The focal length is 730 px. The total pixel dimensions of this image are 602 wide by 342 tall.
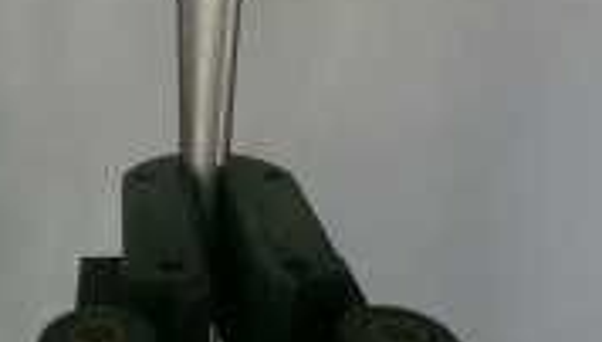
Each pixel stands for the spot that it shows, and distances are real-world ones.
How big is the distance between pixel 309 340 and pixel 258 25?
9.8 centimetres

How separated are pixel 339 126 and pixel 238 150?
23 millimetres

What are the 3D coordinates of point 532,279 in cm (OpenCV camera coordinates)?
(4.8, 2.3, 17.3)

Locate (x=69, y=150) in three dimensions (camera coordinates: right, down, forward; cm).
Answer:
(-4.7, -0.4, 14.3)

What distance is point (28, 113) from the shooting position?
0.14 meters

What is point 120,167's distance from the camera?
14.6 centimetres

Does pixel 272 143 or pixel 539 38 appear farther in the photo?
pixel 539 38

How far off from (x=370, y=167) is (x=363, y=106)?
1.3cm

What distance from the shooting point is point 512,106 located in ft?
0.57

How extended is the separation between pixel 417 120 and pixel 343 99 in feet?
0.06

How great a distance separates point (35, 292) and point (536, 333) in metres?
0.11

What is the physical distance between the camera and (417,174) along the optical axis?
0.17 metres

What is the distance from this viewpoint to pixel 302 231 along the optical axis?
0.08m

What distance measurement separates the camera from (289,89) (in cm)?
15.9

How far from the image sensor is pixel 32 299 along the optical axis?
13.9 cm

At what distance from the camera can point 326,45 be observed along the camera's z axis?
0.16 m

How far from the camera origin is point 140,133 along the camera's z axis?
148 mm

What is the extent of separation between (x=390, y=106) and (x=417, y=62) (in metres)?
0.01

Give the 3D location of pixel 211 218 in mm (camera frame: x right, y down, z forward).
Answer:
(-11, 6, 92)
